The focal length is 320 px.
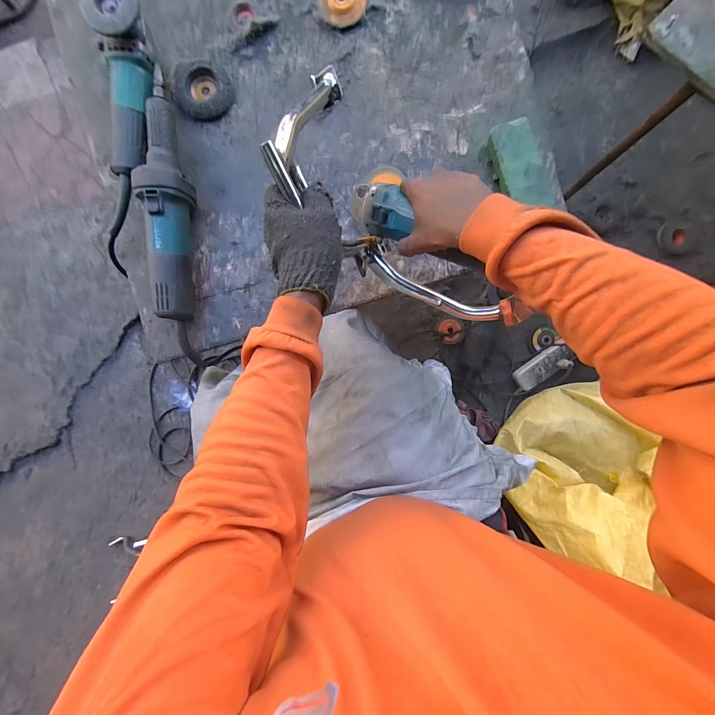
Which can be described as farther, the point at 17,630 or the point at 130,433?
the point at 17,630

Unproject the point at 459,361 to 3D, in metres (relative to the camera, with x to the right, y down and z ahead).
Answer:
(0.296, 0.011, 0.912)

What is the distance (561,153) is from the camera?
89.7 cm

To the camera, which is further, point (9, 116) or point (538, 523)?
point (9, 116)

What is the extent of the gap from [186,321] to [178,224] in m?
0.153

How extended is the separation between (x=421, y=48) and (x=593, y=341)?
57.1 cm

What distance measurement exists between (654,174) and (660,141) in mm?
86

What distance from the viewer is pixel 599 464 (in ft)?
2.365

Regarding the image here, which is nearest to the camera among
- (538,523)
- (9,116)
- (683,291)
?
(683,291)

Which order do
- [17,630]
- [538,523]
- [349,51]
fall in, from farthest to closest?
1. [17,630]
2. [538,523]
3. [349,51]

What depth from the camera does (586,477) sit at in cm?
74.0

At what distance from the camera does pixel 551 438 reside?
0.736 meters

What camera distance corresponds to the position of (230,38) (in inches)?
20.66

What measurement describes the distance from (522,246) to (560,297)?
0.057 metres

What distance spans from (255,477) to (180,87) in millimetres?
636

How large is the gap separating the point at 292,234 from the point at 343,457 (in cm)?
29.1

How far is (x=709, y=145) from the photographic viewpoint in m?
0.859

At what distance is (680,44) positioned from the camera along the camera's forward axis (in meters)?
0.477

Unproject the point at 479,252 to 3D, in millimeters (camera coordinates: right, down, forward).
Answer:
(120, -103, 311)

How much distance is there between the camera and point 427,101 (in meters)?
0.534

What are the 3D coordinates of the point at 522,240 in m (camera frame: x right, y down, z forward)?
(0.149, -0.105, 0.284)

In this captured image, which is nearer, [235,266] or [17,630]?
[235,266]

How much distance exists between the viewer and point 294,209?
325 mm
